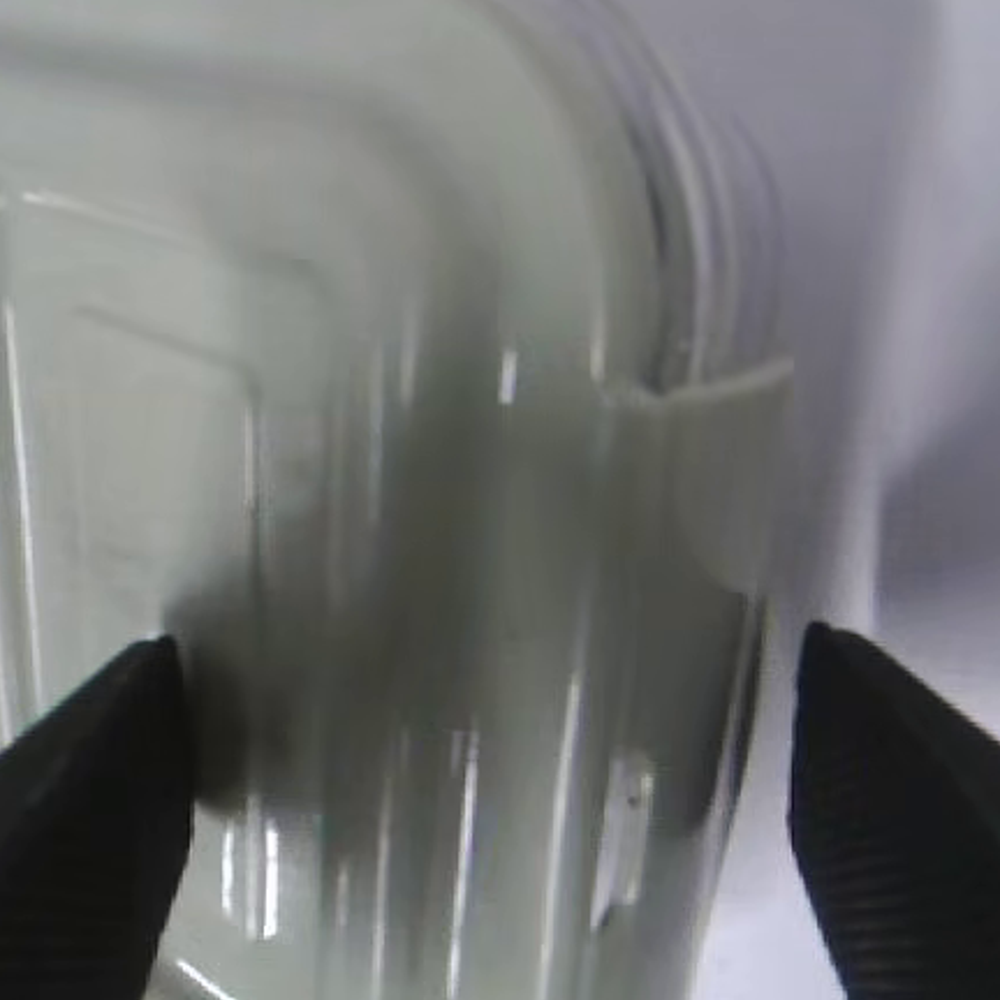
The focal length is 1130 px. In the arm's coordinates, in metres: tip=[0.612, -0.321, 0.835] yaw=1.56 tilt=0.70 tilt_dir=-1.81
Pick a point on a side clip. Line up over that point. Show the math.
Side clip: at (707, 459)
Where the gripper would land: (491, 714)
Offset right in the image ≈ 0.028 m
Offset up in the image ≈ 0.034 m
Image right, in the arm's axes = (cos(yaw), sin(yaw)) = (cos(1.56), sin(1.56)) = (0.011, 1.000)
Image up, in the arm's axes = (-sin(yaw), cos(yaw)) = (-1.000, 0.011)
Move = offset right × image right + offset up × image up = 0.028 × (0.011, 1.000) + 0.034 × (-1.000, 0.011) = (-0.034, 0.028) m
New position = tip + move = (0.612, -0.321) + (-0.034, 0.028) = (0.578, -0.293) m
Length of the move = √((-0.034)² + 0.028²) = 0.044 m
Lined up before the move (within 0.02 m)? 0.044 ≥ 0.02, so no
